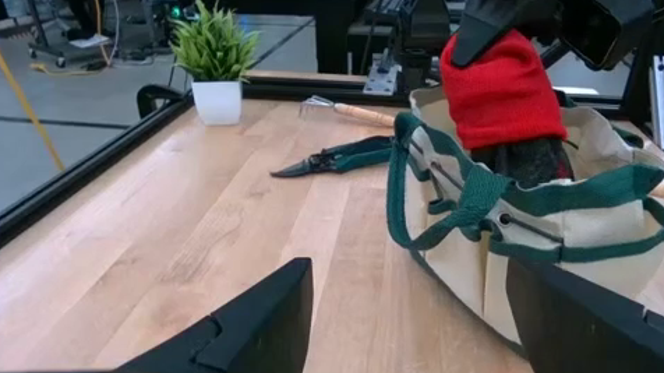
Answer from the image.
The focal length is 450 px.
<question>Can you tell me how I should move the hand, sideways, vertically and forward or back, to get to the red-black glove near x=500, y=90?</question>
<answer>Right 76 mm, up 18 mm, forward 199 mm.</answer>
